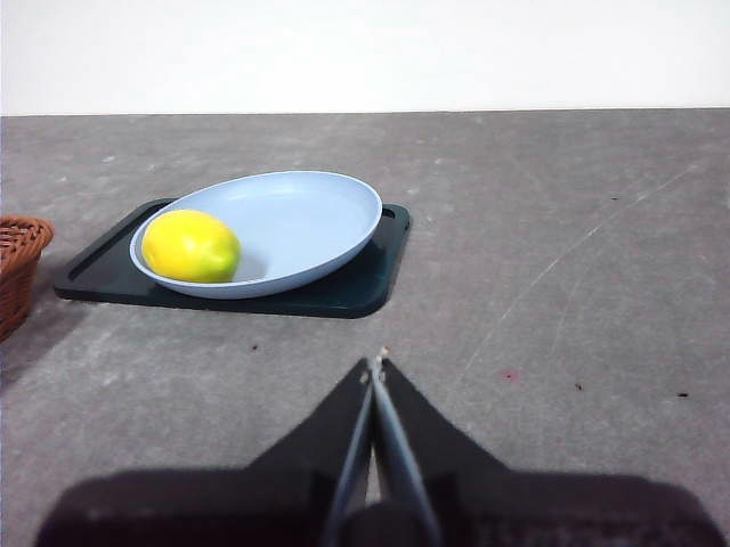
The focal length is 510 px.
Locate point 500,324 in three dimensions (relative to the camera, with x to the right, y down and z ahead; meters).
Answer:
(0.082, 0.034, 0.335)

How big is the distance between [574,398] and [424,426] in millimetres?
215

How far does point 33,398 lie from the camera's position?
306 mm

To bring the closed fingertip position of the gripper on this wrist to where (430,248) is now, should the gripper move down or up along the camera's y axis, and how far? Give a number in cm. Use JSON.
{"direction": "up", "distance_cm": 4.8}

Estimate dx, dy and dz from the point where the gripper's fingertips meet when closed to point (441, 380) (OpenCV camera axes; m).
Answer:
(0.038, 0.033, 0.174)

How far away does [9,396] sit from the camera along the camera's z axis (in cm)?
30.8

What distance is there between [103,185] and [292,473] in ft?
2.020

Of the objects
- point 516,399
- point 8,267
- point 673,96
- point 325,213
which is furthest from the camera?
point 673,96

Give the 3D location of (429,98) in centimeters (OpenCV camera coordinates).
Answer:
(8.0, -25.0, 74.3)

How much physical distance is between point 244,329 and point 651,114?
23.63 inches

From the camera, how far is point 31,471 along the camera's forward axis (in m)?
0.261

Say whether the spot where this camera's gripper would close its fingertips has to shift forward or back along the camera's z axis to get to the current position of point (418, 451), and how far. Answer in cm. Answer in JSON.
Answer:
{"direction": "back", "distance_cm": 3.9}

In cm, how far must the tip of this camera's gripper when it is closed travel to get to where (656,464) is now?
18.7

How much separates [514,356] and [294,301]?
152mm

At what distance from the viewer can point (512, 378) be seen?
294mm

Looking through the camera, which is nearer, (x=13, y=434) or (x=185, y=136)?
(x=13, y=434)

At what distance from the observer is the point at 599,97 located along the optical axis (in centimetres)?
70.3

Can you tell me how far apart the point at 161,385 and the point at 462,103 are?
0.588 m

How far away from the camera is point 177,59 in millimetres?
779

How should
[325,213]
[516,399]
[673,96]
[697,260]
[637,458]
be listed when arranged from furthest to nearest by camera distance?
[673,96] > [325,213] > [697,260] > [516,399] > [637,458]

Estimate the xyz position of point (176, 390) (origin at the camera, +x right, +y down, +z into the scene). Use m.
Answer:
(-0.117, 0.070, 0.304)

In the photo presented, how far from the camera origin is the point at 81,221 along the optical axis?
507 mm

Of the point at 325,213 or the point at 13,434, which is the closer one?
the point at 13,434

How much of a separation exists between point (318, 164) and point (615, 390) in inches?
16.44

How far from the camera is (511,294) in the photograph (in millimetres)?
361

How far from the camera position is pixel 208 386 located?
304mm
